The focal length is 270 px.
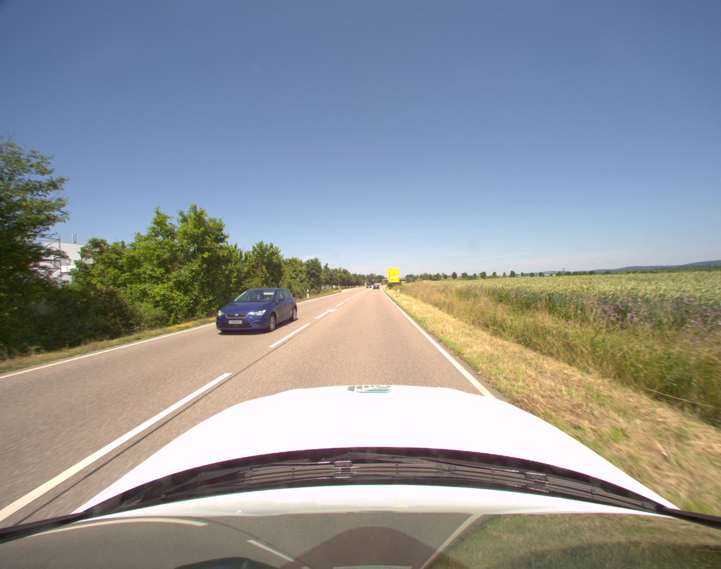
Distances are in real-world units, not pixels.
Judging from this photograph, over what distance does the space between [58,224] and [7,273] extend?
64.0 inches

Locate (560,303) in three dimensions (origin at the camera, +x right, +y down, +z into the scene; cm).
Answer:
(675, 70, 933)

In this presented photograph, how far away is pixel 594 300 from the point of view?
26.6 ft

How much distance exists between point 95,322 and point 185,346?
4.53 m

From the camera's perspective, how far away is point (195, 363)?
5.40 m

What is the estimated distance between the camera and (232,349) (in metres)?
6.55

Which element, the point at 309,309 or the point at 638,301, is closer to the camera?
the point at 638,301

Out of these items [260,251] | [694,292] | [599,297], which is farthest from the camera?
[260,251]

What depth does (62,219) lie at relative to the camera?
25.1 ft

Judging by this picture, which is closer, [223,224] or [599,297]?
[599,297]

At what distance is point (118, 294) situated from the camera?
33.8 feet

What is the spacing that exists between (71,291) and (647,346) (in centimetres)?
1462

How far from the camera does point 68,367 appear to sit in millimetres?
5210

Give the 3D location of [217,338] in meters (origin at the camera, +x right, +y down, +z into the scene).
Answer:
(-4.29, 1.60, 7.82)

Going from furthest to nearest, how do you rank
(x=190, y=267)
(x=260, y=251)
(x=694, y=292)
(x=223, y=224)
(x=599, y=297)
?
(x=260, y=251), (x=223, y=224), (x=190, y=267), (x=599, y=297), (x=694, y=292)

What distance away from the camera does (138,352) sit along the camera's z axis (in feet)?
21.0

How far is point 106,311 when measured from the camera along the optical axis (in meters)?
9.38

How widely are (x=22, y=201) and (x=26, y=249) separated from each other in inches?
70.6

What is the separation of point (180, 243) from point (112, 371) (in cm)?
1017

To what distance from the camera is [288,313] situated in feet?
34.5

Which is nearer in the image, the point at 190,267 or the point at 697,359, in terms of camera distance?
the point at 697,359

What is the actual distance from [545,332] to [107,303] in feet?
45.1

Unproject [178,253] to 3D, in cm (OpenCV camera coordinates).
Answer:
(-942, -146, 1357)
